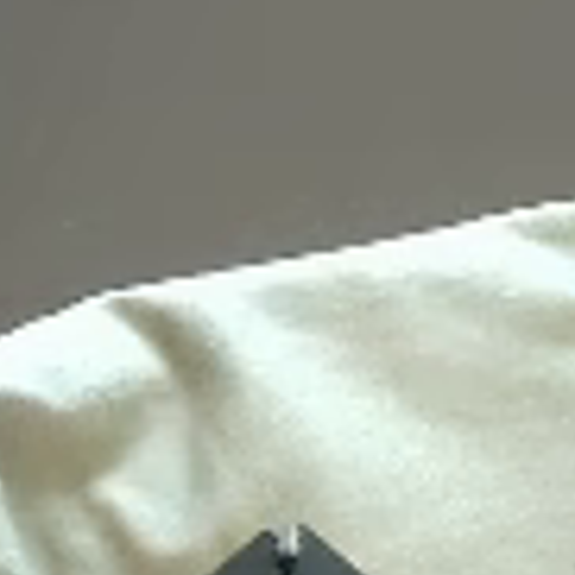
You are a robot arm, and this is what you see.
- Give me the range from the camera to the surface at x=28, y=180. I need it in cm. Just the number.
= 37.8
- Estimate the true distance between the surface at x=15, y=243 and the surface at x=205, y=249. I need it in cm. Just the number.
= 4.7
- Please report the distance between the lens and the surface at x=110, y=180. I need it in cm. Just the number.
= 37.9
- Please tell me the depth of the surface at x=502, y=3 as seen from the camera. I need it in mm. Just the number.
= 389
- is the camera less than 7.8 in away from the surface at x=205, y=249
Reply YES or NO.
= NO
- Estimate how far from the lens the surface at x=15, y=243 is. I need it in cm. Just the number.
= 37.7
